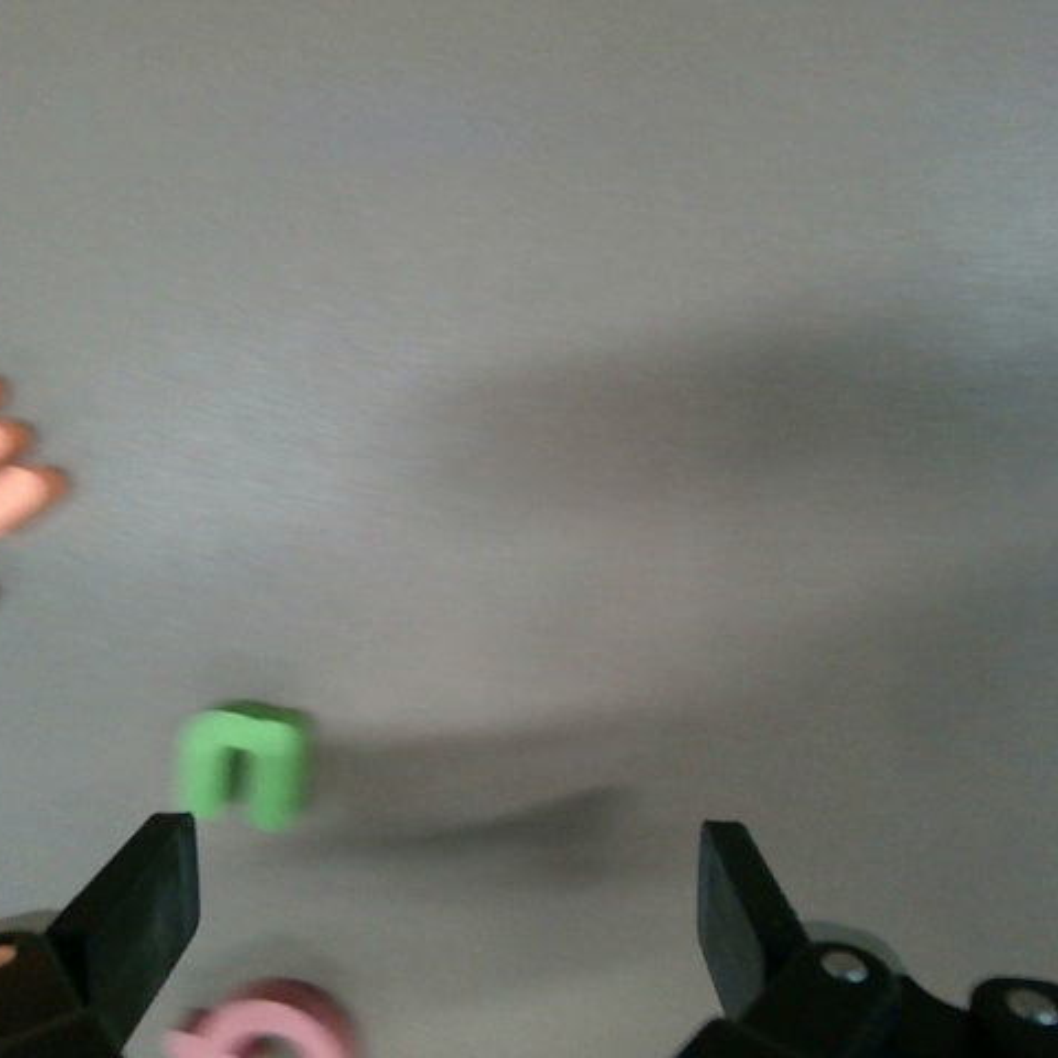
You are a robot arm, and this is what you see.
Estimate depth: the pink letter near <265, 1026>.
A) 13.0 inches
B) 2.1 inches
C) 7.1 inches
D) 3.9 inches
C) 7.1 inches
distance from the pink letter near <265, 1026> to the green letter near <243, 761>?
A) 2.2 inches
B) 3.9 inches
A) 2.2 inches
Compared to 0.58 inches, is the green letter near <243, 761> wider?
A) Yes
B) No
A) Yes
